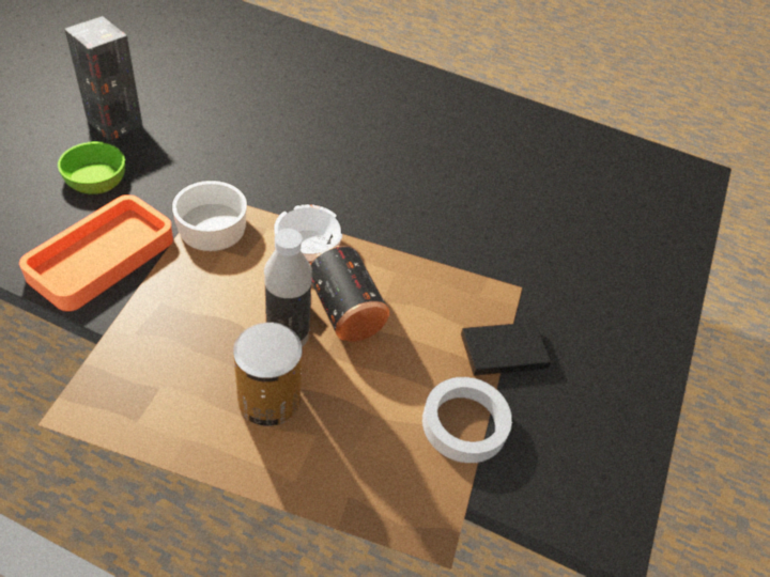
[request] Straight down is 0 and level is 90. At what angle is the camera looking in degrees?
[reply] 41
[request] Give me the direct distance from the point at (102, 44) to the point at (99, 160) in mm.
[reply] 173
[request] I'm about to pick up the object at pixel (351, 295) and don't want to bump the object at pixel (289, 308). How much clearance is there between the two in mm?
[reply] 21
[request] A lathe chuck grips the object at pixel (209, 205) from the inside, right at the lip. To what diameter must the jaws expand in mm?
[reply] 93
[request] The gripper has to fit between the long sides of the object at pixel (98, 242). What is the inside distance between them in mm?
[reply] 82
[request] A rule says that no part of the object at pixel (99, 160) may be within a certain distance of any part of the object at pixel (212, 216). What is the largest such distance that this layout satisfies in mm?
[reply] 109
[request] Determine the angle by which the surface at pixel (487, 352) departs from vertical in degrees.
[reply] 90
